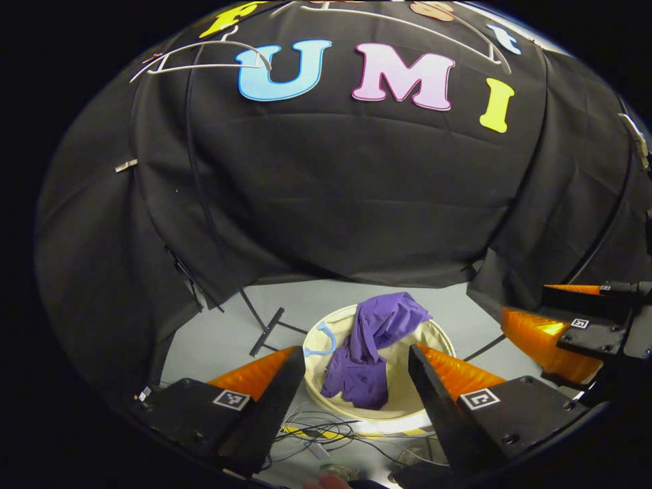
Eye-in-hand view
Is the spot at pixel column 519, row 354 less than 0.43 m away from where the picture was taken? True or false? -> false
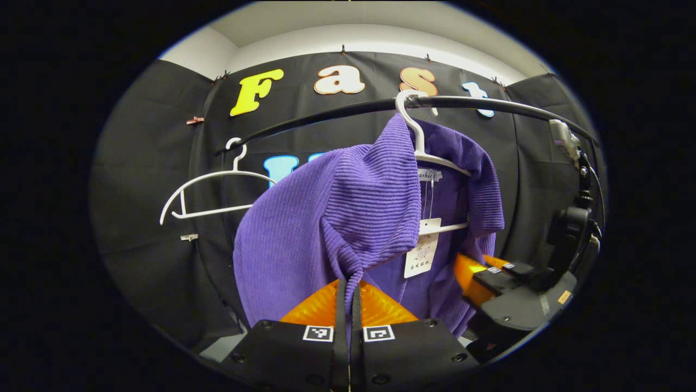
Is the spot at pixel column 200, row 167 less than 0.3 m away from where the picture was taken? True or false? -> false
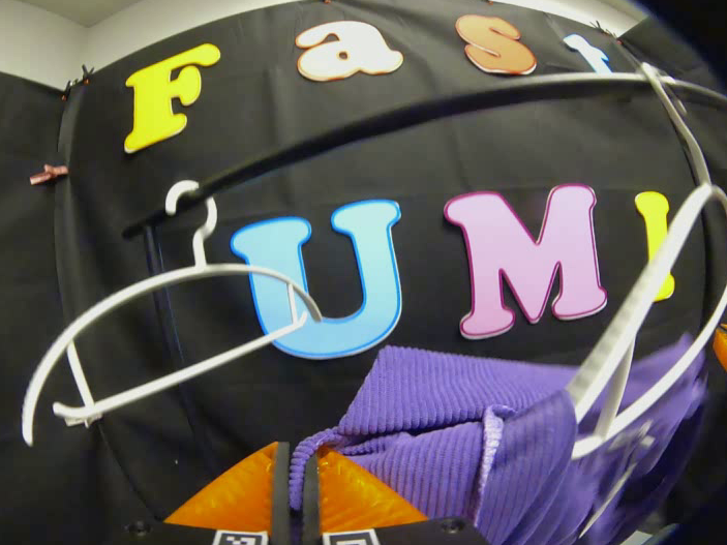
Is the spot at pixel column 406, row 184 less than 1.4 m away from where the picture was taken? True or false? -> true
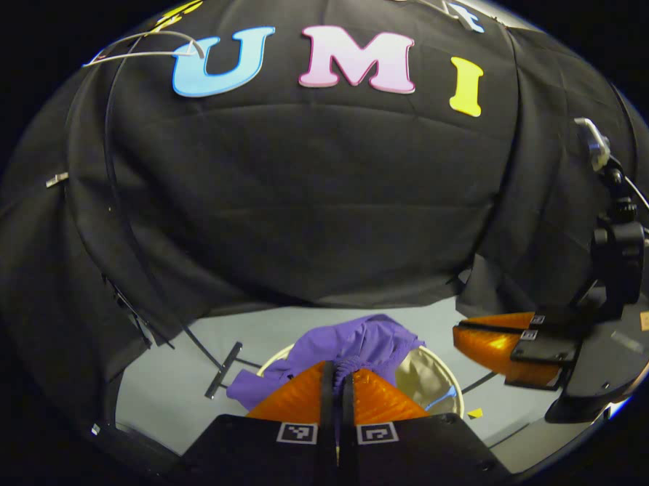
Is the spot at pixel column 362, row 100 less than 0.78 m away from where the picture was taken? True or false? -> true
